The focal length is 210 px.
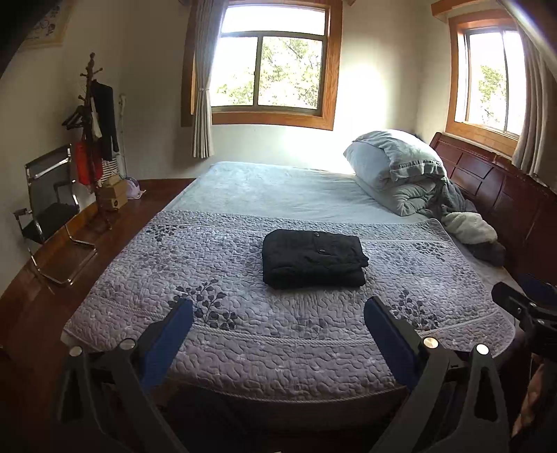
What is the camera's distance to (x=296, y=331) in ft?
1.609

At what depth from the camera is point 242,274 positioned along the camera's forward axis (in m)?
0.649

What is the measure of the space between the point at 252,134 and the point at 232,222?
1553 millimetres

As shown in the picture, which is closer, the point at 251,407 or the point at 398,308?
the point at 251,407

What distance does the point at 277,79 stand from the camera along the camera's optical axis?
1874 mm

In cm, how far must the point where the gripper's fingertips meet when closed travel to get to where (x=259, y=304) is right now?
44.8

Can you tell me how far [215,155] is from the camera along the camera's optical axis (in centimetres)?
220.8

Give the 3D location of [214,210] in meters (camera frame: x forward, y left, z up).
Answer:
(1.034, 0.316, 0.132)

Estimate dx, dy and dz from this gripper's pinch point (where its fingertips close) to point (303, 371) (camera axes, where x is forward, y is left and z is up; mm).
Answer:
(266, -55, -258)

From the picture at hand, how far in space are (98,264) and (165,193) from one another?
1.341 metres

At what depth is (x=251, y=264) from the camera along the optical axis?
69.8cm

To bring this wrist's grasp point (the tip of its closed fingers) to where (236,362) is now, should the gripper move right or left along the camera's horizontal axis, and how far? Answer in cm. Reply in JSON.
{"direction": "left", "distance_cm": 9.0}

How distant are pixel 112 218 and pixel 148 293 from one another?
1961 mm

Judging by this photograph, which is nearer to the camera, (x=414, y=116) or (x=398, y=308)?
(x=398, y=308)

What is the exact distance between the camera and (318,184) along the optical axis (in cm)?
147.5

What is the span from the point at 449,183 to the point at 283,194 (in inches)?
44.83

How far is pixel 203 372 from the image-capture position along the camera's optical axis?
1.212 feet

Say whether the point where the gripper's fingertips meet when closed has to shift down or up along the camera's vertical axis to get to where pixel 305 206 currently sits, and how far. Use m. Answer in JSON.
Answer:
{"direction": "up", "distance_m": 0.199}

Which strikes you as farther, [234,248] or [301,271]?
[234,248]

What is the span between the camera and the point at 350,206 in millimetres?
1201

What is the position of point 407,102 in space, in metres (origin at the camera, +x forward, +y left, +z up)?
(1.792, -1.511, 1.561)

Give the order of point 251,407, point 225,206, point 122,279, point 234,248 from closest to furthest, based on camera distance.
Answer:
1. point 251,407
2. point 122,279
3. point 234,248
4. point 225,206

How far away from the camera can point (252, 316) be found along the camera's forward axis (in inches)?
20.25

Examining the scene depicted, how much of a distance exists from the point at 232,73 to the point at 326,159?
1.455m

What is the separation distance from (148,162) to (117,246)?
1.304 metres

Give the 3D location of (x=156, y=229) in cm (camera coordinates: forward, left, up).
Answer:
(82.7, 53.0, 3.2)

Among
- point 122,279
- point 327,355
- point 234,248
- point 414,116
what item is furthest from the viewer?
point 414,116
